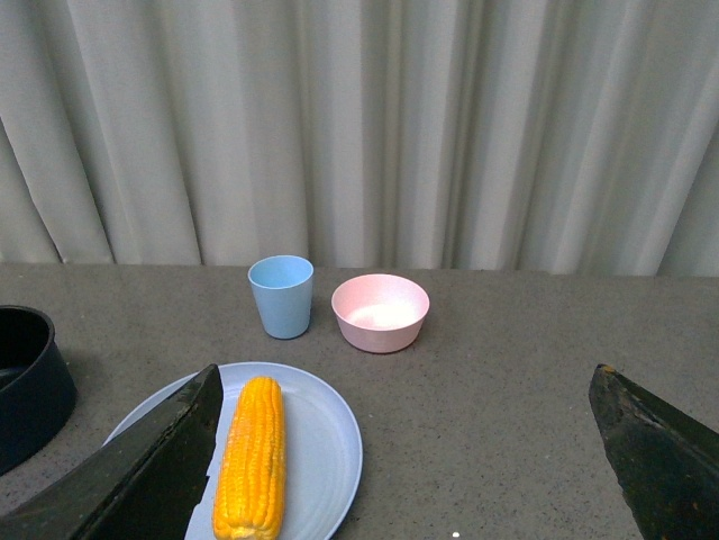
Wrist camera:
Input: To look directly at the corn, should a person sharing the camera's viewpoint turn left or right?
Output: left
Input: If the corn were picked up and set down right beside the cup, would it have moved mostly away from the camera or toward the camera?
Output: away from the camera
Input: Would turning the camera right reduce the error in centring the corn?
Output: no
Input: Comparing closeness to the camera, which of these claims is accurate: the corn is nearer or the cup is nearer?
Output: the corn is nearer
